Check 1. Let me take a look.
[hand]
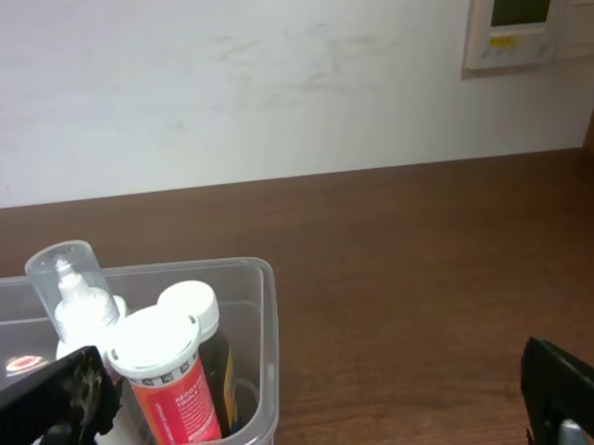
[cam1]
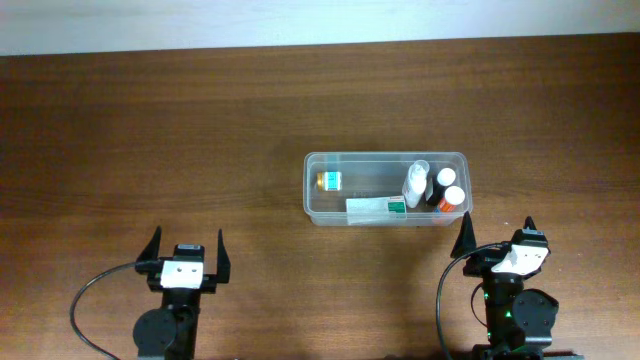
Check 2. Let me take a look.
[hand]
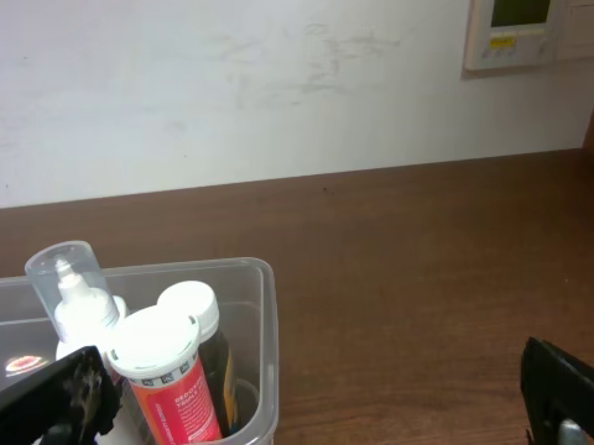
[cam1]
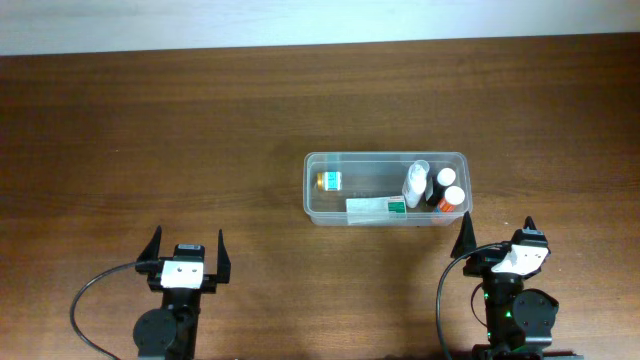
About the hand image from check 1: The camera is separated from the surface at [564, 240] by 43.5 centimetres.
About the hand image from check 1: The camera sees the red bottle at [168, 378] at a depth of 13.9 centimetres.
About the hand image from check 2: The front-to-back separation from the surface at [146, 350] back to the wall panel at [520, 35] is 41.5 centimetres.
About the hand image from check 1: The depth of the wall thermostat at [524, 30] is 55.1 centimetres.
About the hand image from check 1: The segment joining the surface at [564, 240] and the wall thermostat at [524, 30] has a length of 31.0 centimetres.
